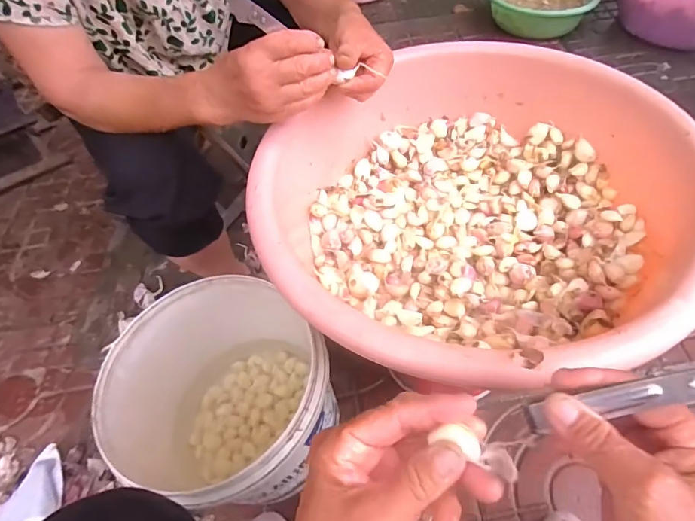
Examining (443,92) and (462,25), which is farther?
(462,25)

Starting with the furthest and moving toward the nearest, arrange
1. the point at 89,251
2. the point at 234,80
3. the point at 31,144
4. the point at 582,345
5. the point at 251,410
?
the point at 31,144
the point at 89,251
the point at 251,410
the point at 234,80
the point at 582,345

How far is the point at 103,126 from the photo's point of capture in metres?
0.52

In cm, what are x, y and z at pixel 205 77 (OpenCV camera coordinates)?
(-13.9, -18.2, 44.4)

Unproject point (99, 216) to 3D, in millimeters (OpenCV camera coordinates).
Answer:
(-580, -105, 1082)

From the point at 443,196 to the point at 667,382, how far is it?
402 mm

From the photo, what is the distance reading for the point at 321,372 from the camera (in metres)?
0.52

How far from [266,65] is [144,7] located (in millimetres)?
289

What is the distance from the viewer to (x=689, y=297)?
0.31m

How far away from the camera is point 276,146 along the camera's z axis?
19.05 inches

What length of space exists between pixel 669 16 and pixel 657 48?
0.392 ft

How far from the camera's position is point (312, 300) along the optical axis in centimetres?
35.7

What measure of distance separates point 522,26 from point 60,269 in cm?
137.4

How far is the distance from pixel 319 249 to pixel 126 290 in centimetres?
58.4

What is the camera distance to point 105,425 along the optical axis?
1.781 feet

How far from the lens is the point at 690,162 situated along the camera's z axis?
16.07 inches

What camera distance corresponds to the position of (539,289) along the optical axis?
18.55 inches

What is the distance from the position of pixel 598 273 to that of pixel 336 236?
0.29 m

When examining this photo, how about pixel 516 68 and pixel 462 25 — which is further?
pixel 462 25

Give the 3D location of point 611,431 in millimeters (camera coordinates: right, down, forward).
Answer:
(131, 84, 205)

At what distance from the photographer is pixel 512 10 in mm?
1251

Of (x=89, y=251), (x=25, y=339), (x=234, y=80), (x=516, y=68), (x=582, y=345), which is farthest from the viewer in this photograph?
(x=89, y=251)

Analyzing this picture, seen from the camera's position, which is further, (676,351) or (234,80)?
(676,351)
